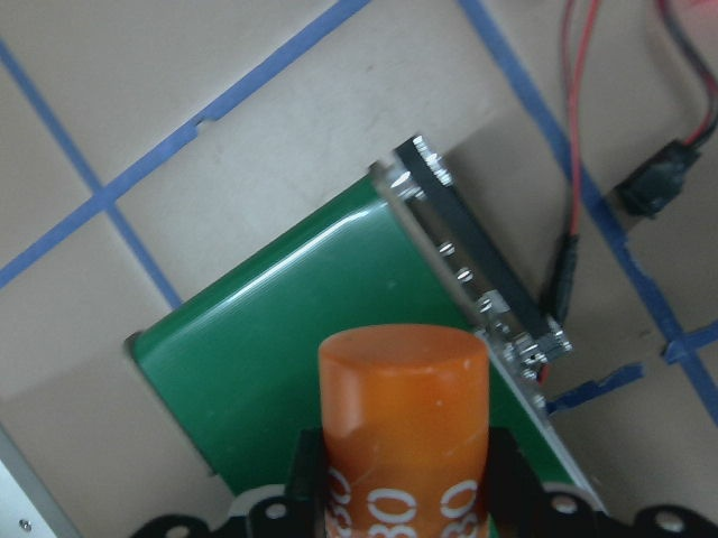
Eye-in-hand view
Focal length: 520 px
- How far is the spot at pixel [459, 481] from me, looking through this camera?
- Estimated at 12.5 cm.
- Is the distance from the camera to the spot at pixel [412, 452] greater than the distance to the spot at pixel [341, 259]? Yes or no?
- No
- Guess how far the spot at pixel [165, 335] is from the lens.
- Its depth is about 24.8 cm.
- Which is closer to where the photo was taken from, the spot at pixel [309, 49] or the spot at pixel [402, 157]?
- The spot at pixel [402, 157] is closer.
